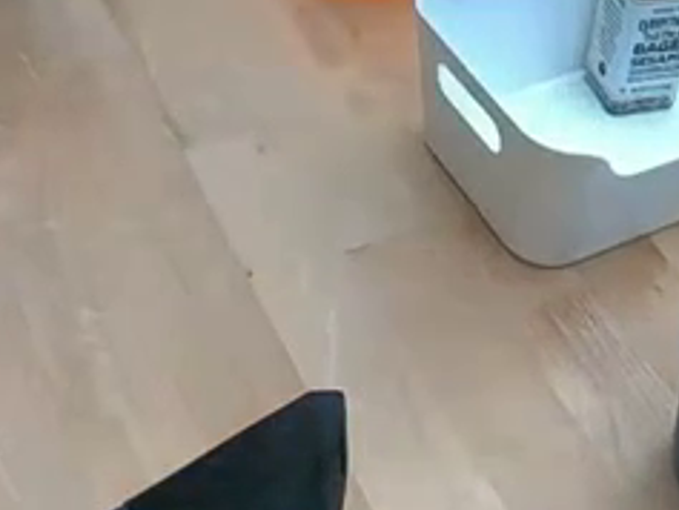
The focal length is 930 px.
Need depth of the surface at (147,368) from the camera. Give it in m. Tell me briefly. Answer: Depth: 0.403 m.
Depth of the surface at (7,376) from the viewer, in m? Tell me briefly. Answer: It's 0.402 m away.
Find which of the surface at (620,502) and the surface at (677,333) lies farther from the camera. Tell me briefly. Answer: The surface at (677,333) lies farther out.
the surface at (193,250) further than 0.3 m from cam
(yes/no) Answer: Yes.
Give me the range from the camera to the surface at (236,408). Give it in m. Tell me briefly. Answer: Looks like 0.389 m.
Range to the surface at (396,44), in m? Tell me briefly. Answer: Somewhere near 0.556 m.
